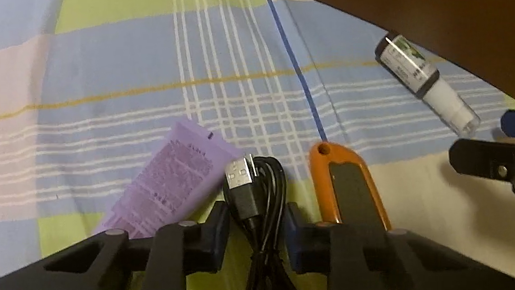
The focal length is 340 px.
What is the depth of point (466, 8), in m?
0.193
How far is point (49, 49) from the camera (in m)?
0.217
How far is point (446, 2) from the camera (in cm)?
19.9
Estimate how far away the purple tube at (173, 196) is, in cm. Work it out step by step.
Actual size: about 3.4 cm
Opposite edges: (140, 171), (193, 211)
Size in pixels = sqrt((193 - 140)^2 + (211 - 171)^2) = 66 px
Distance from the camera = focal length * actual size / size in pixels = 340 * 3.4 / 66 = 17.5 cm
